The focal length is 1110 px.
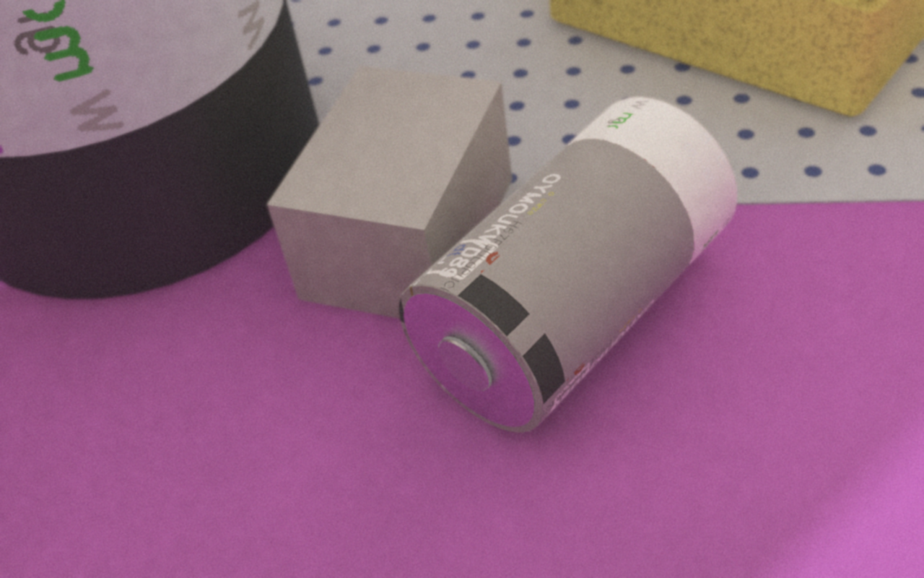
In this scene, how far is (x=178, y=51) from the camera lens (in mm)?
207

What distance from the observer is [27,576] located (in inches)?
7.60

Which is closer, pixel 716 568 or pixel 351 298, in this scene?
pixel 716 568

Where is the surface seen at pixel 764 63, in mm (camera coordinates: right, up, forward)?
(69, 52, 253)

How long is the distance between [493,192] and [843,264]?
73 millimetres

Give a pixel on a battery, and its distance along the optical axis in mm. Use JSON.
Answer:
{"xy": [569, 262], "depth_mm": 187}

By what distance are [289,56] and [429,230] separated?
0.062 metres

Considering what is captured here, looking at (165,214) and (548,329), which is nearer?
(548,329)

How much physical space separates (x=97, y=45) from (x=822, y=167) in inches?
5.91

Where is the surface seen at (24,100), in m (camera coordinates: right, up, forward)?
(-0.079, 0.034, 0.200)

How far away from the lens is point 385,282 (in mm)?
217

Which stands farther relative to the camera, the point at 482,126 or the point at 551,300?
the point at 482,126

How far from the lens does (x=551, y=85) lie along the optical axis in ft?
0.890

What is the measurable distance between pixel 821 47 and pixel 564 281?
0.097 meters

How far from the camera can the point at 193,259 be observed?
0.776 ft

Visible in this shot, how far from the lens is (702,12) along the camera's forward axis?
0.255 m

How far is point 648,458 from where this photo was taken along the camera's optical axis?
0.195 metres

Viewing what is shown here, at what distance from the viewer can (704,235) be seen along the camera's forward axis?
8.14 inches
